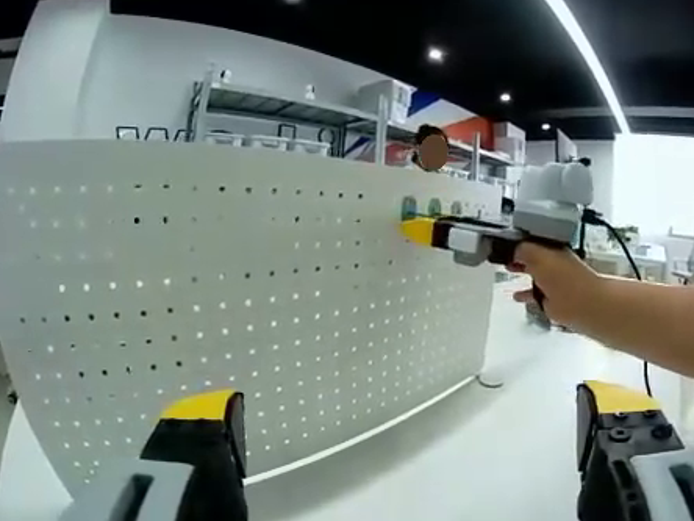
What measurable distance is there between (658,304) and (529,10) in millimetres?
3178

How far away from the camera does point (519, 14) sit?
2.09m

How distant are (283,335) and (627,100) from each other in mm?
5328

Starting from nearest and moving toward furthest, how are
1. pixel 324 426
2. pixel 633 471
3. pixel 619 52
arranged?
1. pixel 633 471
2. pixel 324 426
3. pixel 619 52

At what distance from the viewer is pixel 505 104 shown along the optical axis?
4345 millimetres

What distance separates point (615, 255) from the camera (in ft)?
8.07

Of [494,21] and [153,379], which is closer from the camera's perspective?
[153,379]

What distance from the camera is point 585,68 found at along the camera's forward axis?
2675 millimetres

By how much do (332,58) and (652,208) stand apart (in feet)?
17.29

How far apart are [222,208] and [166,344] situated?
133 mm

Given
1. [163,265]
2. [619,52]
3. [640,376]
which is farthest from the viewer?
[619,52]

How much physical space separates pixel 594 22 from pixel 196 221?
3.48m

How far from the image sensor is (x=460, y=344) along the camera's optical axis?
535 millimetres

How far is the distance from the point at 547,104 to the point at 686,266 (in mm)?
3397

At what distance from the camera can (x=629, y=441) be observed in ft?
0.17

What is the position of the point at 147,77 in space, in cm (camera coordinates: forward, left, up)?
(195.1, 164.3, 135.0)

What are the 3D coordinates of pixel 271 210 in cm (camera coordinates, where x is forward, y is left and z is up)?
(30.3, 7.2, 4.6)

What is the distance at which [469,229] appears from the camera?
0.995 ft

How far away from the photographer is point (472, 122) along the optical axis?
174.69 inches

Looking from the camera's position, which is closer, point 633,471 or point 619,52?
point 633,471

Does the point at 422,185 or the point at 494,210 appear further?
the point at 494,210

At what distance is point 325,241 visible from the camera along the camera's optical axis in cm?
34.5

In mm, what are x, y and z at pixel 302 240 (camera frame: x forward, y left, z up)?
(329, 45, 20)
